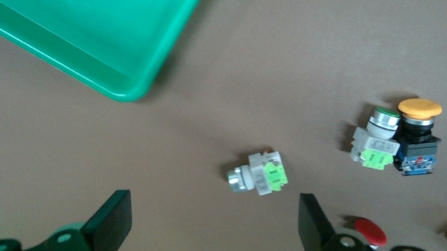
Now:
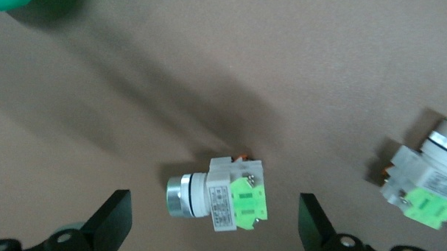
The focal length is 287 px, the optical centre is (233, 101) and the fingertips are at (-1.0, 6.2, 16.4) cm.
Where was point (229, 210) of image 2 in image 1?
[266, 181]
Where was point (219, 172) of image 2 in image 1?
[255, 162]
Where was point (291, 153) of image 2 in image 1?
[294, 143]
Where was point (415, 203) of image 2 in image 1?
[367, 158]
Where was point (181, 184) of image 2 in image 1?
[235, 173]
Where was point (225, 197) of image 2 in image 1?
[262, 175]
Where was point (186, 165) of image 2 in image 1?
[234, 162]
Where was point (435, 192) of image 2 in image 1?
[375, 150]
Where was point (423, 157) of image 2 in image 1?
[367, 132]
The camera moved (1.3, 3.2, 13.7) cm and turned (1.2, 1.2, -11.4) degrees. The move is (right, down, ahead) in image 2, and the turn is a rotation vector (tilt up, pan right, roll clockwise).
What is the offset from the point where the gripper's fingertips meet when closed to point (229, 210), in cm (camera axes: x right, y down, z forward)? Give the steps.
Match in image 1: (266, 181)
Lens distortion: small
With the camera's turn undone = (266, 181) rotated by (-1.2, -1.2, 11.4) degrees = (243, 192)
Disparity in y = 192 - 210 = -18 px
Pixels from centre = 192 - 101 = 91 px
Depth = (focal length * move down - pixels from centre * move ahead) / disparity = (287 * 3.2 - 91 * 13.7) / (-18) = (918.4 - 1246.7) / (-18) = -328.3 / (-18) = 18.2 cm
Right of the camera = (x - centre x) * depth / focal length = (229 - 233) * 18.2 / 287 = -0.3 cm
Down from the camera = (y - centre y) * depth / focal length = (210 - 101) * 18.2 / 287 = 6.9 cm
Offset = (right, down, depth) - fingertips = (-0.3, 6.9, 18.2) - (-1.0, 6.2, 16.4) = (0.7, 0.7, 1.8) cm
Would closing now pinch that exact spot? no
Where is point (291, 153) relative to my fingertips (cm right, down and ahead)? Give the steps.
Match in image 1: (294, 143)
Lens distortion: small
With the camera's turn undone = (294, 143) rotated by (-1.2, -1.2, 11.4) degrees = (278, 160)
Disparity in x = 278 - 291 = -13 px
Pixels from centre = 278 - 233 = 45 px
Depth = (focal length * move right - pixels from centre * move ahead) / disparity = (287 * 1.3 - 45 * 13.7) / (-13) = (373.1 - 616.5) / (-13) = -243.4 / (-13) = 18.7 cm
Right of the camera = (x - centre x) * depth / focal length = (291 - 233) * 18.7 / 287 = 3.8 cm
Down from the camera = (y - centre y) * depth / focal length = (153 - 101) * 18.7 / 287 = 3.4 cm
Offset = (right, down, depth) - fingertips = (3.8, 3.4, 18.7) - (-1.0, 6.2, 16.4) = (4.8, -2.8, 2.3) cm
Would closing now pinch that exact spot? no
